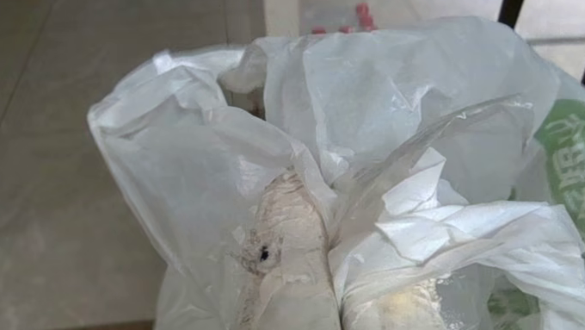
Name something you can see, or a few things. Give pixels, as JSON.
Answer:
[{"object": "trash bag", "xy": [411, 96]}]

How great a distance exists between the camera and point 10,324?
0.944 meters

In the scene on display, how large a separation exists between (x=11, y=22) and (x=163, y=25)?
52.8 centimetres

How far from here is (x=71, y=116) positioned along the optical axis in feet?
4.756

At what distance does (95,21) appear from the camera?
6.188 feet

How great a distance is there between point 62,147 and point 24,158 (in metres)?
0.090

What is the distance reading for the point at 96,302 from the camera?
979 mm

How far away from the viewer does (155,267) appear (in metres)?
1.040

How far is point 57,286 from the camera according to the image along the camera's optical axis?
1.009 metres

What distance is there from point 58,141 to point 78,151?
76 millimetres

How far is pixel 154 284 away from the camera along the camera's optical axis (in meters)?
1.009

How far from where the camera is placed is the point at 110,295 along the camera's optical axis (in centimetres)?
99.3

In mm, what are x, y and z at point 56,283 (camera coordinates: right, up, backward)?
(-444, -223, -1013)

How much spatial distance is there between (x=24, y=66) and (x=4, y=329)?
0.971 meters

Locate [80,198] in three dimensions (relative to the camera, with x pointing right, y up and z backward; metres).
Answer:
(-0.464, -0.074, -1.200)
